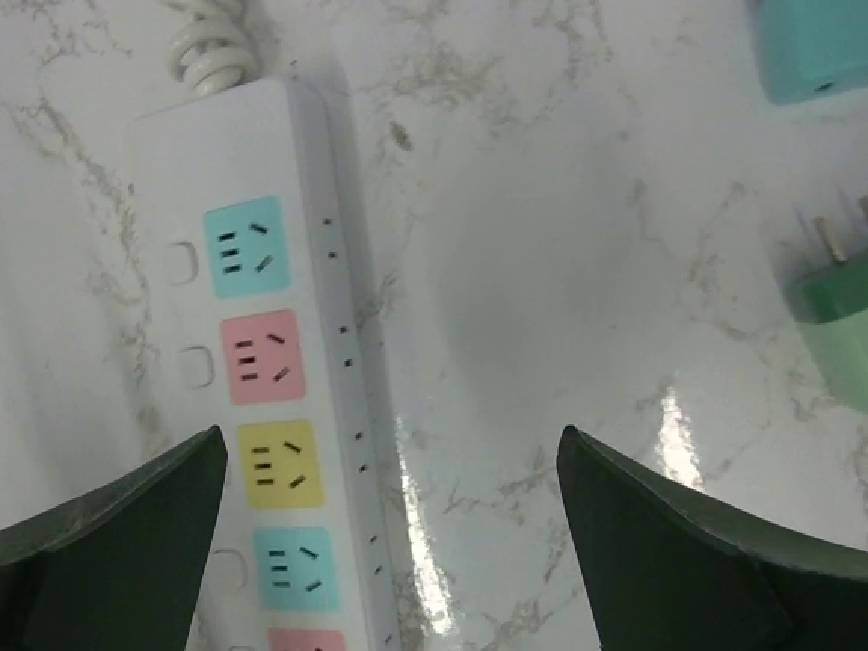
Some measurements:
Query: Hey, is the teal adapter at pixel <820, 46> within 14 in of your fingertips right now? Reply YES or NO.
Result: YES
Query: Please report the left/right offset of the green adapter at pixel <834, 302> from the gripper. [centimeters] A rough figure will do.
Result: right: 13
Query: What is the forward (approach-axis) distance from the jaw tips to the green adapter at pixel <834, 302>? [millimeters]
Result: 42
